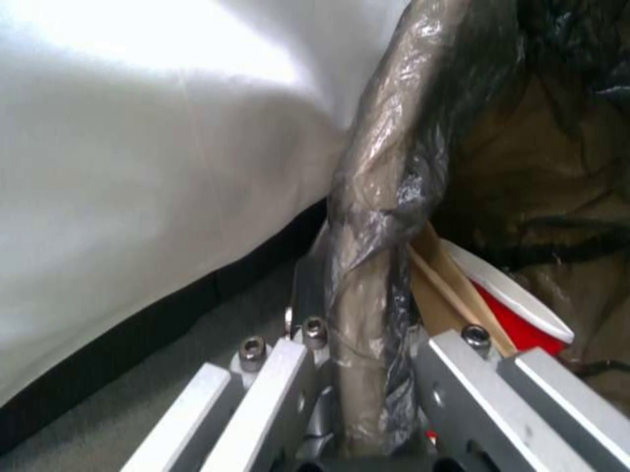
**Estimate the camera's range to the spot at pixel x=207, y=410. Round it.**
8 cm.

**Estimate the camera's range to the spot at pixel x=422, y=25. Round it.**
10 cm.

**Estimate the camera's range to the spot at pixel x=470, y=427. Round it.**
7 cm.

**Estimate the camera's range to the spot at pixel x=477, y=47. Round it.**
11 cm.

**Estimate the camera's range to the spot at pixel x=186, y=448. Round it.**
7 cm.

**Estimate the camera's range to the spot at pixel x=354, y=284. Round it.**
9 cm.

